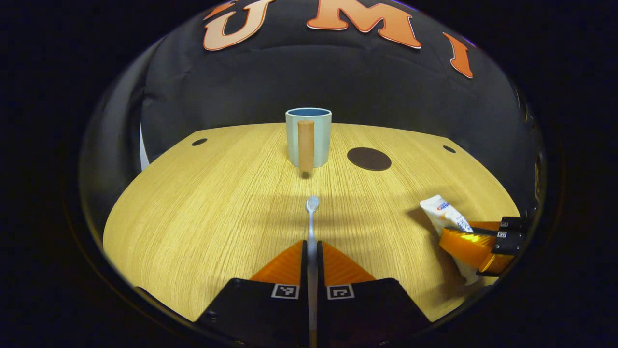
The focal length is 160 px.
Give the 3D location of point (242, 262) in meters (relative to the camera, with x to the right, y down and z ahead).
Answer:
(-0.079, 0.112, 0.144)

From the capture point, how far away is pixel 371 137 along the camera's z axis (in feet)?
1.383

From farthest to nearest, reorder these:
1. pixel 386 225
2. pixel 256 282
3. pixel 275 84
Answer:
pixel 275 84 > pixel 386 225 > pixel 256 282

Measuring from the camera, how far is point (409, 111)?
43.3 cm

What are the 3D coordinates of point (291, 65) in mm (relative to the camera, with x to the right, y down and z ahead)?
(-54, -388, 349)

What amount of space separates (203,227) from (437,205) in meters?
0.337

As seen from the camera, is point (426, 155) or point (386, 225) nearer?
point (386, 225)

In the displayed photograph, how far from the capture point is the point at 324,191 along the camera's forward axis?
243mm

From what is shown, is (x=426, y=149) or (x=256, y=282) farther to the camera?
(x=426, y=149)

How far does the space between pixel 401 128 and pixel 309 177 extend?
47.7cm

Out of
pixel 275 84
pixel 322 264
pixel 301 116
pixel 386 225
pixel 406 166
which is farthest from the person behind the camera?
pixel 275 84

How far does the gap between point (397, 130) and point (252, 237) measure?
59.4cm

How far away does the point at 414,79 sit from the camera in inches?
12.71

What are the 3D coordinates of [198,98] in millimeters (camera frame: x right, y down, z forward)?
(-435, -352, 405)

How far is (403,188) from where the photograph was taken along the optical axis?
0.245 m

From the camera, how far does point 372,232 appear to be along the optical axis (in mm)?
180

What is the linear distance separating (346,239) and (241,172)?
233 mm

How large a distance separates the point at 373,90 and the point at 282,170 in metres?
0.418

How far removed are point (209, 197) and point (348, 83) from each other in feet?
1.658

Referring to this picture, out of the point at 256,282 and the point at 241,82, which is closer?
the point at 256,282

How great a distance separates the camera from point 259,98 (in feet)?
1.439

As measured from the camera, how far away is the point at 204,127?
1.678 ft

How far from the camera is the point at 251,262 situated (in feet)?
0.476
